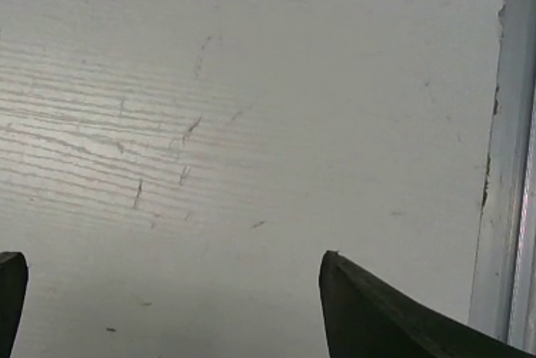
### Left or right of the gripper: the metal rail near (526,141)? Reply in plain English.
Right, judging by the image.

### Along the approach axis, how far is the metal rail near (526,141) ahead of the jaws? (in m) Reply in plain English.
0.156 m more.

